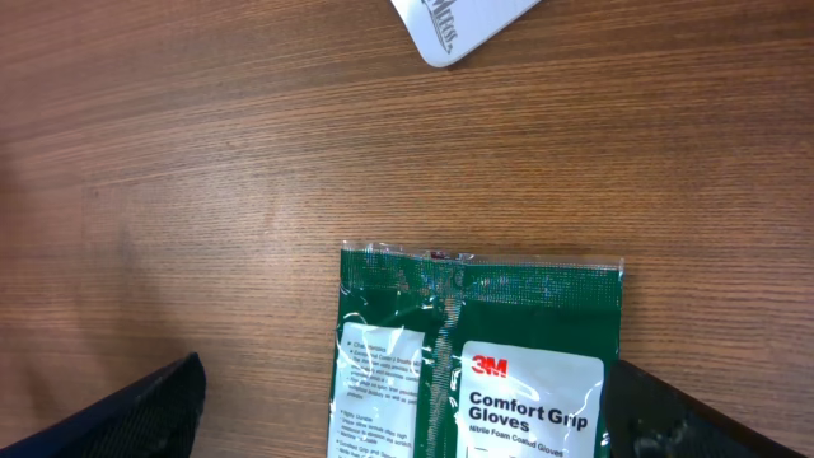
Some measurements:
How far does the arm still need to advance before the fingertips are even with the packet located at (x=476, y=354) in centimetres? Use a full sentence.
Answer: The remaining forward travel before the fingers are even with the packet located at (x=476, y=354) is 7.9 centimetres.
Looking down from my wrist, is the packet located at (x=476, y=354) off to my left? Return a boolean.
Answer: False
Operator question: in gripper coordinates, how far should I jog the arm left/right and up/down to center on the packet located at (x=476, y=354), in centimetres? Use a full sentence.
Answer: Aligning the claw with the packet located at (x=476, y=354) in the gripper's frame takes 3.4 centimetres to the right and 6.2 centimetres down.
